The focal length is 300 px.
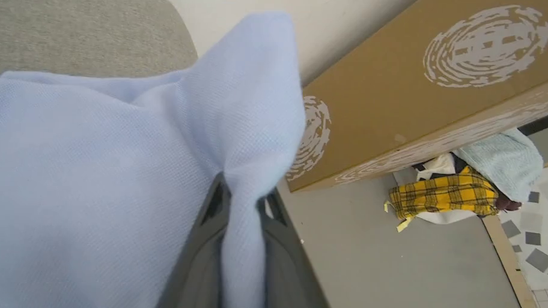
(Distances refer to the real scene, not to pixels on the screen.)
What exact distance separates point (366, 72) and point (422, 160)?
0.413 metres

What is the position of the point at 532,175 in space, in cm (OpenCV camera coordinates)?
(70.4, 5.8, 86.2)

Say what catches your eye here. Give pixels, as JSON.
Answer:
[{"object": "blue cloth", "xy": [11, 197]}]

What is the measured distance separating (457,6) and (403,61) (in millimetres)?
117

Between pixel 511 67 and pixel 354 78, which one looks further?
pixel 354 78

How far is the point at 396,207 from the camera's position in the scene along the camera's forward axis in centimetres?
101.4

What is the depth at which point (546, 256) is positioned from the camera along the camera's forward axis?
1.252 metres

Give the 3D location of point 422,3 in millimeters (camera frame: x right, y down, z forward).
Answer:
(268, -273, 549)

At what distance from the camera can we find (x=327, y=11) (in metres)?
0.623

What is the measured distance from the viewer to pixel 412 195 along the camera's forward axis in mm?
966

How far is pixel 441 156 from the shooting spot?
878mm

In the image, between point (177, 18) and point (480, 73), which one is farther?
point (480, 73)

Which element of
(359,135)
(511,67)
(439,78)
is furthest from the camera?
(359,135)

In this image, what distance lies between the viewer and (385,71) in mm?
597

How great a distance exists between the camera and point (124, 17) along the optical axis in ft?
0.906

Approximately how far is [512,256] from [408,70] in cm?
121.9

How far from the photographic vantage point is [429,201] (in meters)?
0.913

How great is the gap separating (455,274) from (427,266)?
16.6 centimetres
